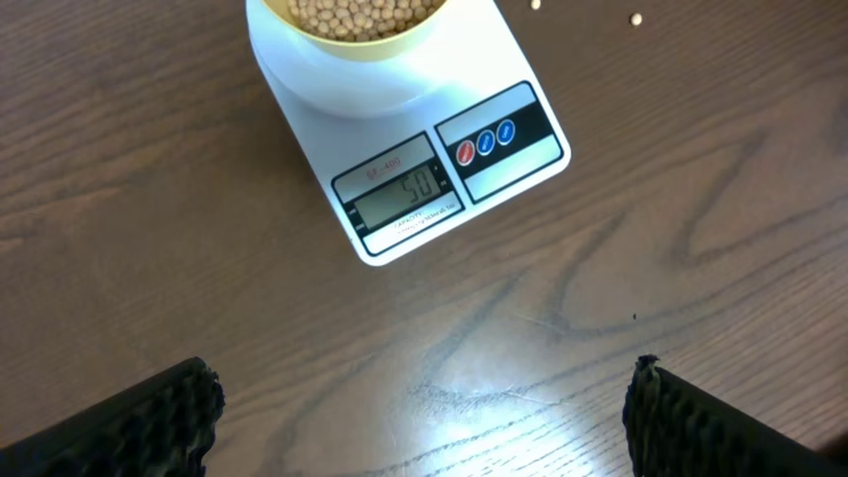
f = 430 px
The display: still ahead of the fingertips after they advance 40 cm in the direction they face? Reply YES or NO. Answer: NO
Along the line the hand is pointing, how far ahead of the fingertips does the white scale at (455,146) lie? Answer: The white scale is 19.8 cm ahead.
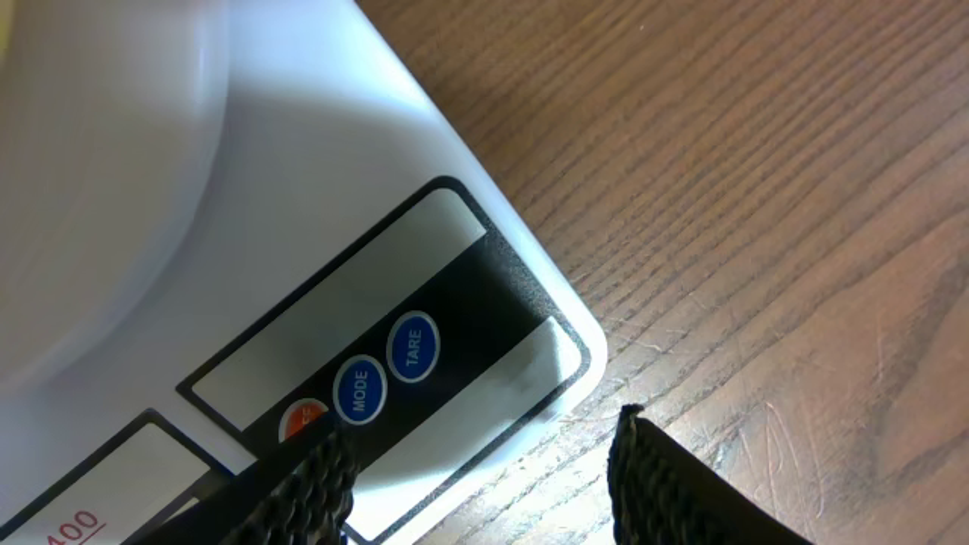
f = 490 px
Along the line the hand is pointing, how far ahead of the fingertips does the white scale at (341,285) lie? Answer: The white scale is 1.5 cm ahead.
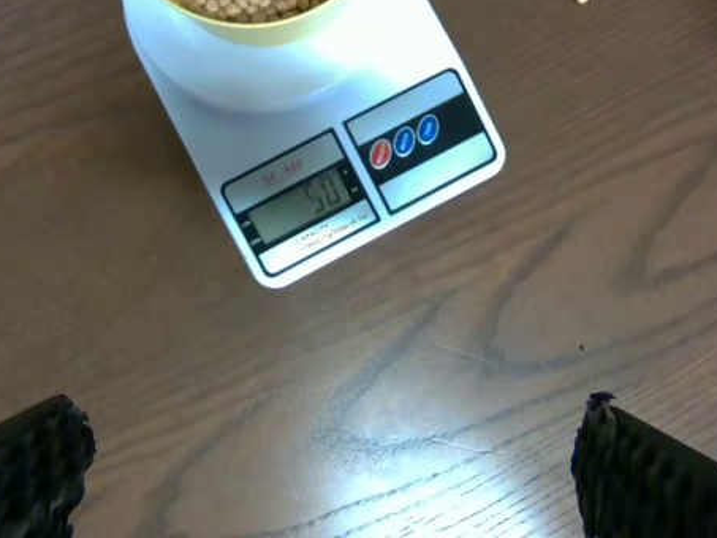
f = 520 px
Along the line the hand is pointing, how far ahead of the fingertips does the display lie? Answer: The display is 18.7 cm ahead.
